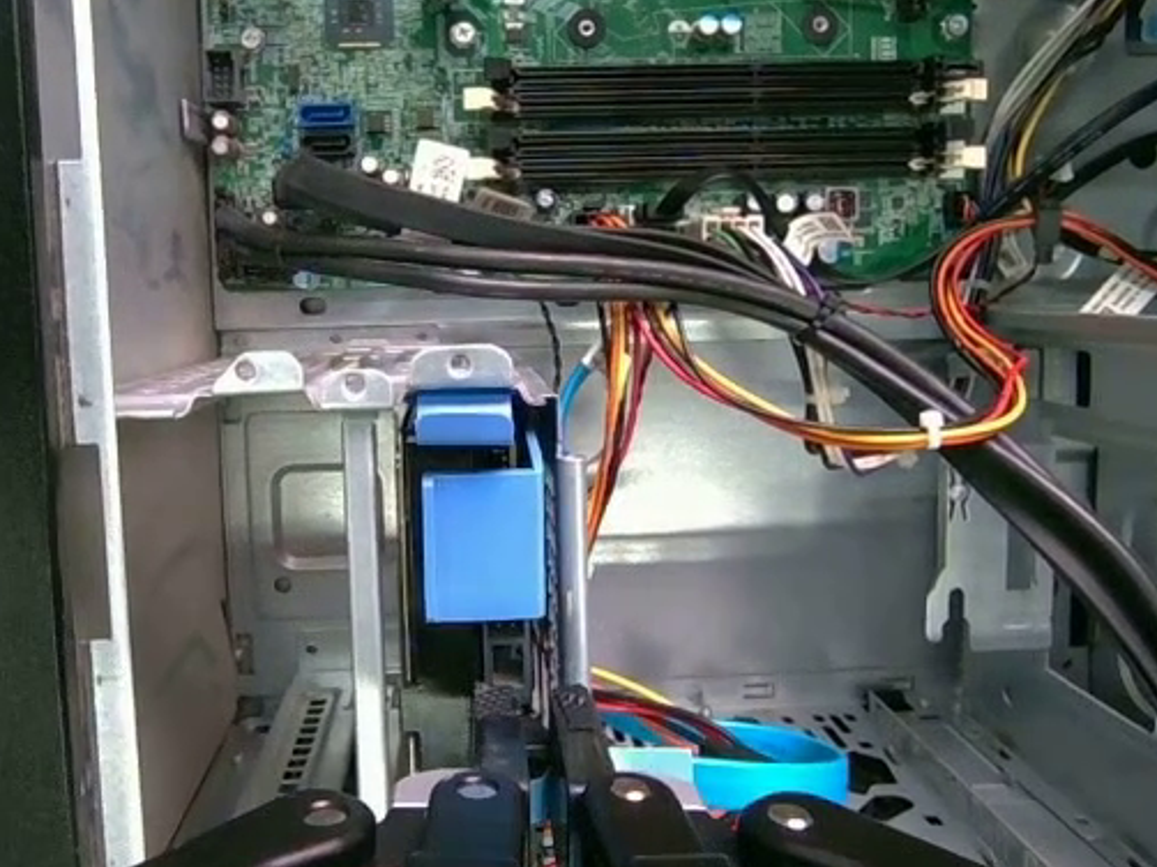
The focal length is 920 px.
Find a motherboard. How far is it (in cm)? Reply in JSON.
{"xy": [540, 1], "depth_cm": 28.6}
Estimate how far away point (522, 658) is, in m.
0.164
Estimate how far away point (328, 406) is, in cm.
15.3
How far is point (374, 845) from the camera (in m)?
0.103
